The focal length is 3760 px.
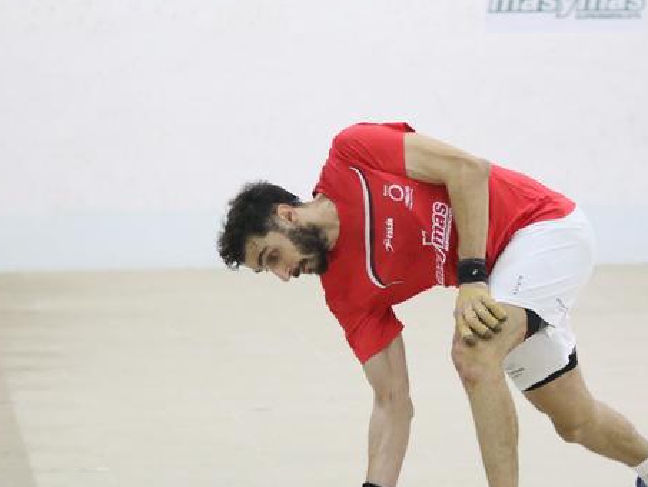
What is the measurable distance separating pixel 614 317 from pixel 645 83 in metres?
3.82

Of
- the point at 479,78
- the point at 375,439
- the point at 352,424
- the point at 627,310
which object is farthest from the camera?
the point at 479,78

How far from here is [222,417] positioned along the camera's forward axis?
11.9m

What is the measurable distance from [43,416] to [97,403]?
1.86 ft

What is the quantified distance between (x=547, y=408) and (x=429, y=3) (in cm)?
1099

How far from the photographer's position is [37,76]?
1926cm

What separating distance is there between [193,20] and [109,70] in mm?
505

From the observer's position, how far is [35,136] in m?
19.3

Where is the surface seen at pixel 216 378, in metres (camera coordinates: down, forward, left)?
(0.48, 13.34, 0.38)

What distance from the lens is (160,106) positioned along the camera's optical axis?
19.5 meters

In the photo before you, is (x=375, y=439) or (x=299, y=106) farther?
(x=299, y=106)

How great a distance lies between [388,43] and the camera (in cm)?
1967

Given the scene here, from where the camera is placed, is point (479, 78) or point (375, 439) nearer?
point (375, 439)

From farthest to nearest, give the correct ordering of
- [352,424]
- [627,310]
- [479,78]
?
[479,78], [627,310], [352,424]

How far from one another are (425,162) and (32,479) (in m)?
2.10

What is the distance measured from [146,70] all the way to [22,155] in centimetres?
77

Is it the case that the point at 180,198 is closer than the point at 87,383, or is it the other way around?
the point at 87,383

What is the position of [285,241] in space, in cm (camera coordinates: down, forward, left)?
(0, 811, 8)

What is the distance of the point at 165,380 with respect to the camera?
13234 millimetres

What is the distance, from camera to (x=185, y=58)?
1945 centimetres

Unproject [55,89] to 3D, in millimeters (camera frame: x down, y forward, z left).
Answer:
(-787, 19308, 1376)

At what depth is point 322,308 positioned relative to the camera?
17.0 meters

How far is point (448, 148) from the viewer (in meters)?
8.28
